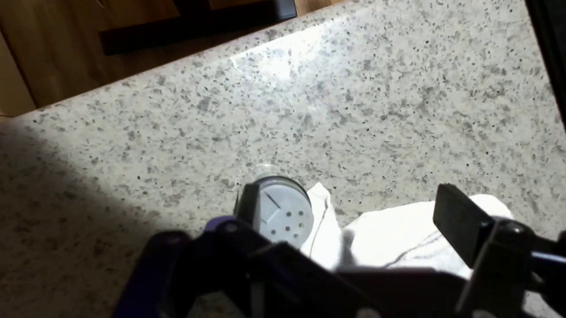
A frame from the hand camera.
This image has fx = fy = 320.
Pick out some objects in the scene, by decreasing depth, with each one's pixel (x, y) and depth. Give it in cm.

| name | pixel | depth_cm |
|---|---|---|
| white cloth | [407, 235] | 30.0 |
| shaker with grey lid | [283, 212] | 25.4 |

